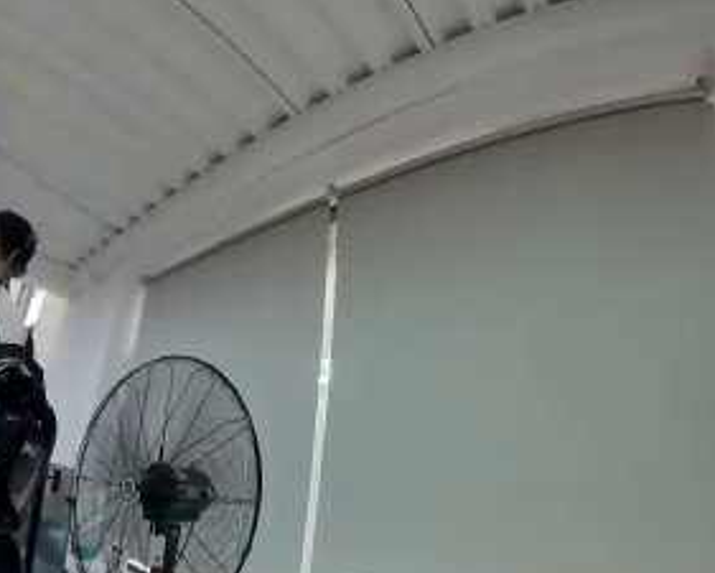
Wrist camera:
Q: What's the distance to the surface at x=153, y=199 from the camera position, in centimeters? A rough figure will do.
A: 253 cm.
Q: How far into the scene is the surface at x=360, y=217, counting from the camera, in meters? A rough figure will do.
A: 1.94 m.
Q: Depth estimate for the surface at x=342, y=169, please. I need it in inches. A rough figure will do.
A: 79 in.
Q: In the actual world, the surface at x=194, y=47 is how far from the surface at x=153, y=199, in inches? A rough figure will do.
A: 49 in.
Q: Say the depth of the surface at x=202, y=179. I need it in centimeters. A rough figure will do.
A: 236 cm.
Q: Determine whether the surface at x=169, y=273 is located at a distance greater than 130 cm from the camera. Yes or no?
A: Yes.
